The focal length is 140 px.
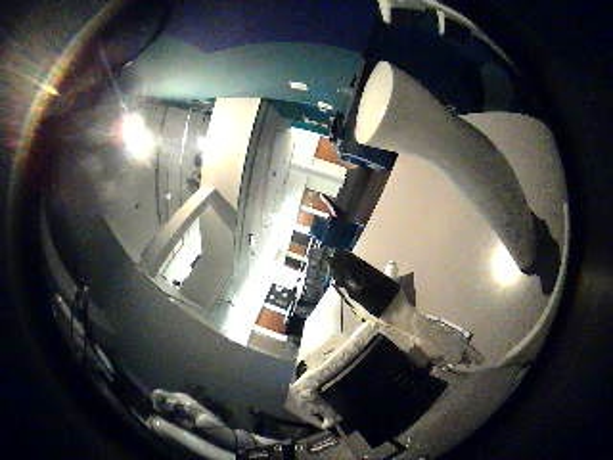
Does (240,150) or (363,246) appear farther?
(240,150)

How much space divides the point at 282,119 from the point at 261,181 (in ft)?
7.06

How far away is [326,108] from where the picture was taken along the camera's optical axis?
90.65 inches

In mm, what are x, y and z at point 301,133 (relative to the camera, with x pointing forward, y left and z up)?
(5144, 139, 3728)

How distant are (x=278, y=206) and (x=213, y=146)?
3265 mm

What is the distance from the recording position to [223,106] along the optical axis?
2.87 meters

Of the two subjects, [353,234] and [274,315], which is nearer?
[353,234]

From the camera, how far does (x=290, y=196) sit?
5800mm

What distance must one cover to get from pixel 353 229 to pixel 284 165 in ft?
13.87

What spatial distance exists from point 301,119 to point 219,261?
4.86 m

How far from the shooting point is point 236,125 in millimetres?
3012

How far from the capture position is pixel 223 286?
11.918 ft

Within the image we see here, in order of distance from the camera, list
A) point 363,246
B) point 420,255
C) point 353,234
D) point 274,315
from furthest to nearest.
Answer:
point 274,315
point 353,234
point 363,246
point 420,255

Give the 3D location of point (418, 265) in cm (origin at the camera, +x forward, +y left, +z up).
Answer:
(28.7, -27.2, -9.2)

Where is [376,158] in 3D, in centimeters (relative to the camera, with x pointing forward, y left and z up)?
(227.9, -126.6, 123.1)

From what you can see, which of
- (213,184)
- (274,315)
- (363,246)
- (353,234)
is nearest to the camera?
(363,246)

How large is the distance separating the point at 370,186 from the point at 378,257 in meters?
3.38

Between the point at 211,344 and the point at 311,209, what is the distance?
5137 millimetres

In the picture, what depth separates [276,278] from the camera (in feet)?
19.62

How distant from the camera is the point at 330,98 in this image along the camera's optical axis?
78.83 inches

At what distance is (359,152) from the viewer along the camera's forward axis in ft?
7.53

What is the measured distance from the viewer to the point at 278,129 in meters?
4.03

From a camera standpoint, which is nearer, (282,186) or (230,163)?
(230,163)
